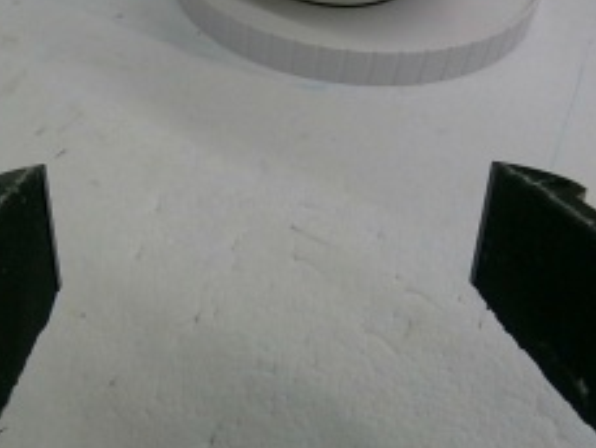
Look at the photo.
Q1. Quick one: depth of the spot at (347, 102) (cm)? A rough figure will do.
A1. roughly 22 centimeters

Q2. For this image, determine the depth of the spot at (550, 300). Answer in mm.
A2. roughly 95 millimeters

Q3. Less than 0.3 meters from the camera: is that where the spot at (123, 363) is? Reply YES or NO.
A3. YES

